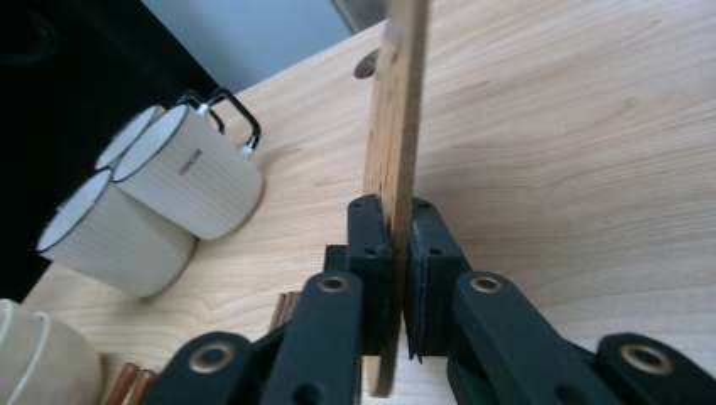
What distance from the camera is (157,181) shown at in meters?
0.275

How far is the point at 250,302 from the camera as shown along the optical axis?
0.262 metres

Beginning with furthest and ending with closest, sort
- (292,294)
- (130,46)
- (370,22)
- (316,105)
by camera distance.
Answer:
(370,22)
(130,46)
(316,105)
(292,294)

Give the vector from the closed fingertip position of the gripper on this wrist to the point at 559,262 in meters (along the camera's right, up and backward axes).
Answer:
(0.083, -0.021, -0.052)

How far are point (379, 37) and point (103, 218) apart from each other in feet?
1.045

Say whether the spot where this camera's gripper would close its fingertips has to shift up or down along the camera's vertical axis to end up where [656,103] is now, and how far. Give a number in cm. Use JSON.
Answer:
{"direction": "up", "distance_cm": 5.7}

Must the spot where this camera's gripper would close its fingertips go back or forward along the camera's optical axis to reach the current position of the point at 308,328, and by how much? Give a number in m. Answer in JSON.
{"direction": "back", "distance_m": 0.054}

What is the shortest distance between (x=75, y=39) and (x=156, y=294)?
5.094 ft

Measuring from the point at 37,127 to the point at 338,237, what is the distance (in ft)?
5.005

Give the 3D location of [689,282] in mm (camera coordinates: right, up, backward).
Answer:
(124, -30, -135)

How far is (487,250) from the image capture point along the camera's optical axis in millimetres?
187

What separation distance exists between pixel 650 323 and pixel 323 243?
180mm

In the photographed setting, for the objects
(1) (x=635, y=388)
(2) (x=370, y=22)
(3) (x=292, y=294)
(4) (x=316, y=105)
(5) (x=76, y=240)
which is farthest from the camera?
(2) (x=370, y=22)

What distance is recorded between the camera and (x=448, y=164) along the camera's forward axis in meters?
0.237

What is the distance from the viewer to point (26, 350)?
248 millimetres

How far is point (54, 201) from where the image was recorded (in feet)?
4.196

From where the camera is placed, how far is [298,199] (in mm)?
305

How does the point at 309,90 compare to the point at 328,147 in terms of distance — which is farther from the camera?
the point at 309,90

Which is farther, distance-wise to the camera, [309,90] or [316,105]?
[309,90]

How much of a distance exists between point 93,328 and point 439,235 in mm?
417

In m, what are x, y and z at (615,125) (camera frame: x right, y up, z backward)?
(0.135, 0.040, -0.189)

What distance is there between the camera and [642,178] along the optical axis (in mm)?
167

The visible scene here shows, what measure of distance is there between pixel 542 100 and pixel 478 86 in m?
0.053

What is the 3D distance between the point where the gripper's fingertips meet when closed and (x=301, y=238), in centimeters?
16.9

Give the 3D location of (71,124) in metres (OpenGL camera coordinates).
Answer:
(-1.065, 0.293, -1.360)

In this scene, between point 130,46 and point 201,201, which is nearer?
point 201,201

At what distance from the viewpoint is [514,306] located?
0.064 meters
